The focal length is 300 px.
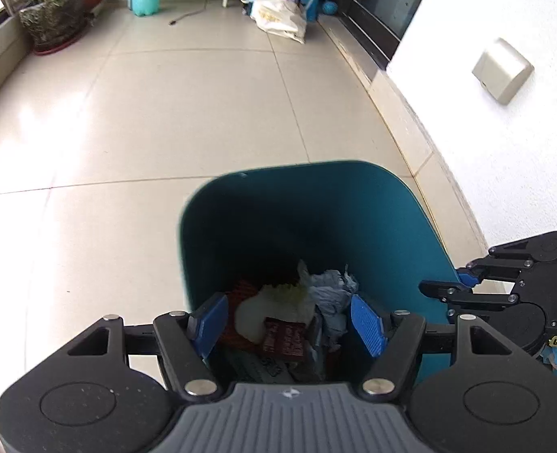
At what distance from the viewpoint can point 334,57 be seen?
99.2 centimetres

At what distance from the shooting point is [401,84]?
735 millimetres

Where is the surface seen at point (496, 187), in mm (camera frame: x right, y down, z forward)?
(430, -77, 478)

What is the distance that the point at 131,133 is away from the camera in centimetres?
62.2

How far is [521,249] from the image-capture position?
0.185 m

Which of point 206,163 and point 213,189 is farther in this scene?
point 206,163

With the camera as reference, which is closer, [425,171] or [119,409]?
[119,409]

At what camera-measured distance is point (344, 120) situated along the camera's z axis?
2.559 ft

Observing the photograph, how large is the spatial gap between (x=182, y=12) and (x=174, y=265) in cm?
118.4

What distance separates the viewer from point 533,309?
5.28 inches

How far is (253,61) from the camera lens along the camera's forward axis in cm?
86.9

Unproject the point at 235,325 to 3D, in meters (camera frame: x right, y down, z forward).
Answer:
(-0.054, 0.123, 0.357)

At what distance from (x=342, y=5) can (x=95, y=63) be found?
110.6cm

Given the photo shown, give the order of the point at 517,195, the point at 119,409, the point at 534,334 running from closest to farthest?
the point at 119,409, the point at 534,334, the point at 517,195

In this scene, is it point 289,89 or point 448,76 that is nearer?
point 448,76

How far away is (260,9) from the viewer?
956mm

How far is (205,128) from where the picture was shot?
66.8 centimetres

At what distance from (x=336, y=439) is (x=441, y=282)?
22.9 cm

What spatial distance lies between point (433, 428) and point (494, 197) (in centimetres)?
60.6

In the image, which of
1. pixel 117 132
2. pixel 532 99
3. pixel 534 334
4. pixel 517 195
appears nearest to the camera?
pixel 534 334

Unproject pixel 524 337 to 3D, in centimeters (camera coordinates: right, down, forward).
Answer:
(14.6, 6.7, 12.6)

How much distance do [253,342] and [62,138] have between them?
0.658 metres

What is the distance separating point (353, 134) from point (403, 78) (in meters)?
0.233
